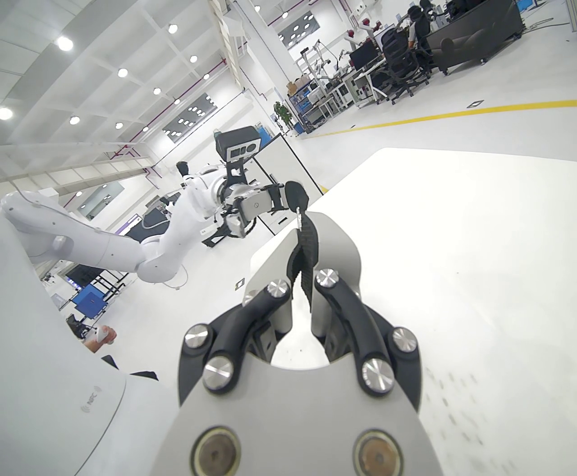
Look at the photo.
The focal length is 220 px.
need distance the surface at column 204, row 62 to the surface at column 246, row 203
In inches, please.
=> 267.8 inches
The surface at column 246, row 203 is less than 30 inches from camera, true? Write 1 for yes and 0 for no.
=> 1
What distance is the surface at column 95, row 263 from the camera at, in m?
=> 0.459 meters
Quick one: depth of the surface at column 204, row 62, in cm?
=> 523.3 centimeters
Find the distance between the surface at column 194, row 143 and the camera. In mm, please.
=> 5635 millimeters
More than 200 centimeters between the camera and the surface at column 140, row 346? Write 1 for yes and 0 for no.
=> 1
